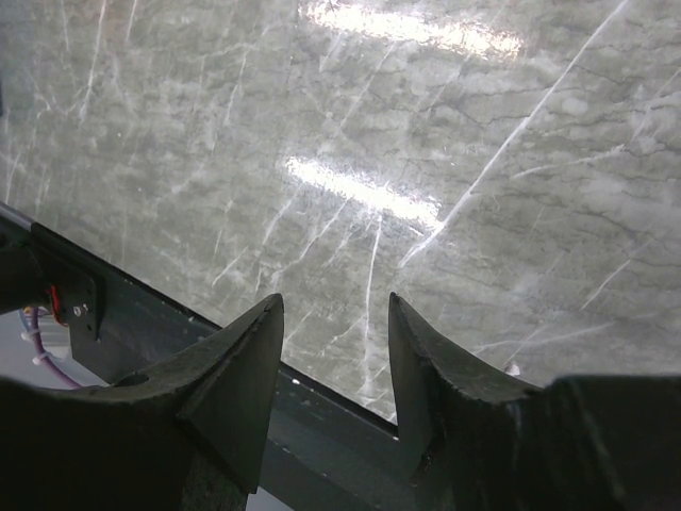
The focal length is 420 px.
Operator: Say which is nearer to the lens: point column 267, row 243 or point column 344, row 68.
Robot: Point column 344, row 68
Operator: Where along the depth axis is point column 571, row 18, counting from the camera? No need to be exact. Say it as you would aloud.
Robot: Seventeen centimetres
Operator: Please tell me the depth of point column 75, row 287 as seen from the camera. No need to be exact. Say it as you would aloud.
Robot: Thirty-nine centimetres
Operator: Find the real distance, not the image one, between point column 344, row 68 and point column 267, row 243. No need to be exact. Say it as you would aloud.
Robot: Twelve centimetres
